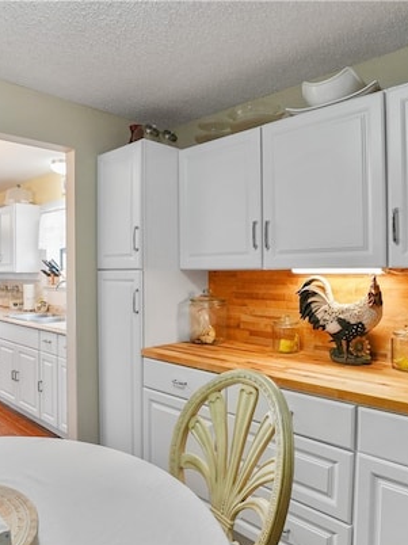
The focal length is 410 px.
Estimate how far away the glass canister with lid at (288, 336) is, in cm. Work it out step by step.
Edges: (287, 315), (287, 353)
Physical size ≈ 21.4 cm
Size in the image = 353 − 315 = 38 px
Distance = focal length × physical size ÷ size in the image = 410 × 21.4 ÷ 38 = 230.9 cm
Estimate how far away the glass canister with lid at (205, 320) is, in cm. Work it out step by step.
Edges: (207, 290), (207, 344)
Physical size ≈ 35.3 cm
Size in the image = 344 − 290 = 54 px
Distance = focal length × physical size ÷ size in the image = 410 × 35.3 ÷ 54 = 268.0 cm
